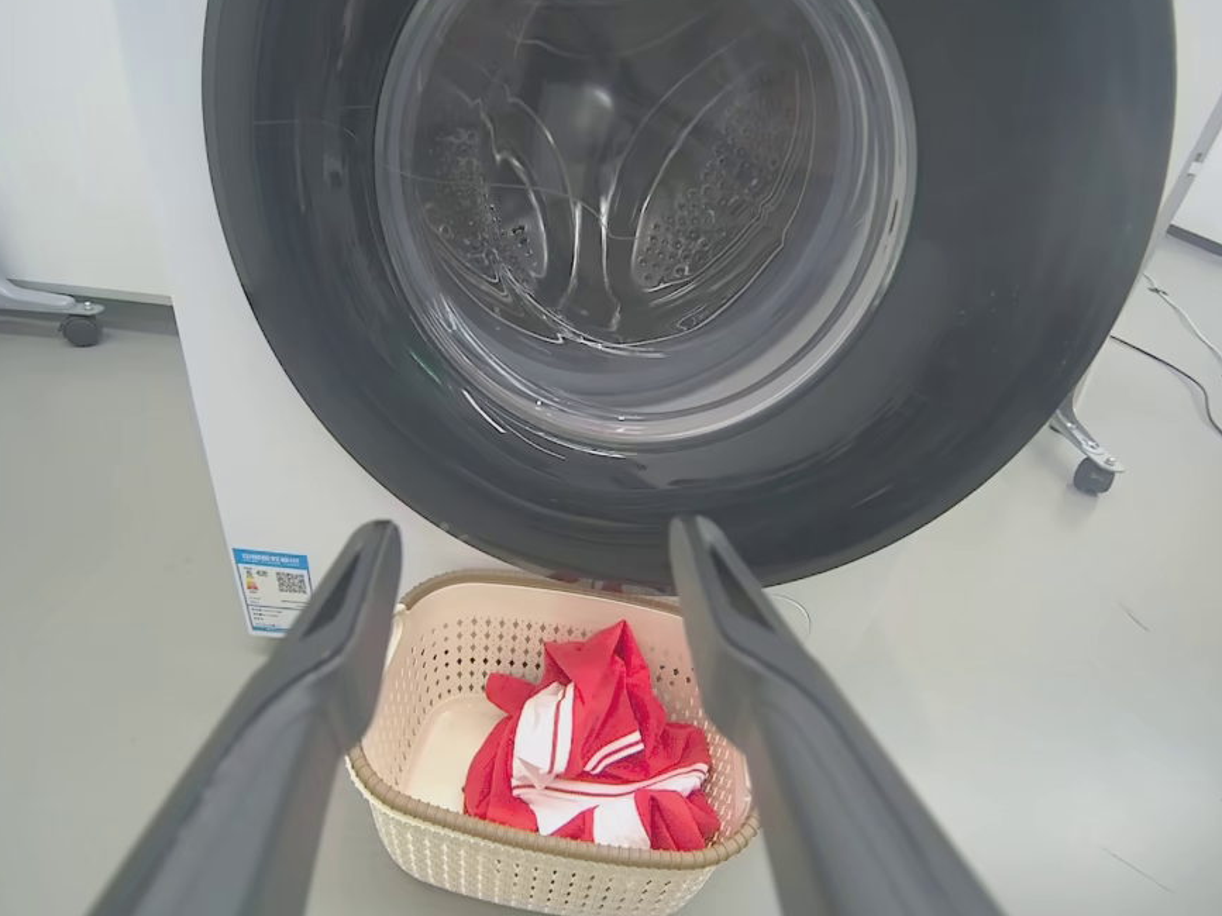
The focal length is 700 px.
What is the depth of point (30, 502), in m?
0.78
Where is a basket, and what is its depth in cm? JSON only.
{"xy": [477, 619], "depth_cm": 56.5}
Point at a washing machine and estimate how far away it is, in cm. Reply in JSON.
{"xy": [658, 203], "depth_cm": 44.4}
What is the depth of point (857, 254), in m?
0.41
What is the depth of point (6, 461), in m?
0.84
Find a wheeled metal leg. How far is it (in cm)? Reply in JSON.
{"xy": [1097, 468], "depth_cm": 98.2}
